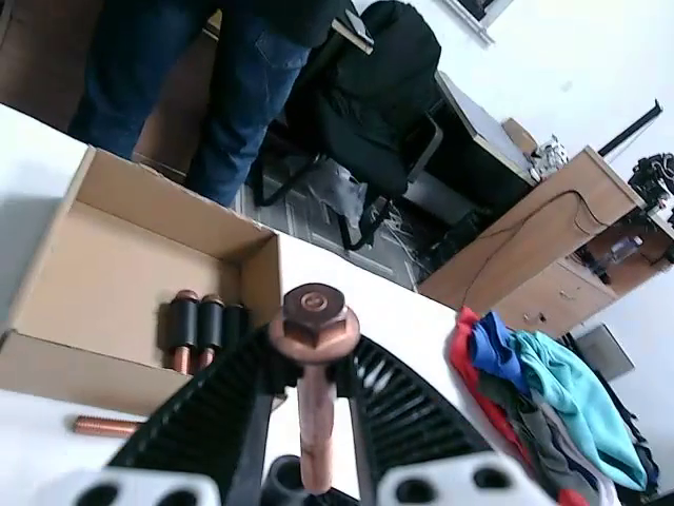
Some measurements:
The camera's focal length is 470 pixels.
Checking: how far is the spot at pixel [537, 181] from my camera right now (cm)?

Its depth is about 192.8 centimetres.

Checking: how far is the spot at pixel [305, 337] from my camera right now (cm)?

Its depth is about 11.3 centimetres.

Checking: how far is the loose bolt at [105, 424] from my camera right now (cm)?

Its depth is about 26.0 centimetres.

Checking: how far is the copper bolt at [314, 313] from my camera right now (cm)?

Its depth is about 11.3 centimetres.

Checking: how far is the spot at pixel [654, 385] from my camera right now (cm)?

Its depth is about 235.0 centimetres.

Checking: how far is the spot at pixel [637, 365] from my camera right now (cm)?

Its depth is about 241.7 centimetres.

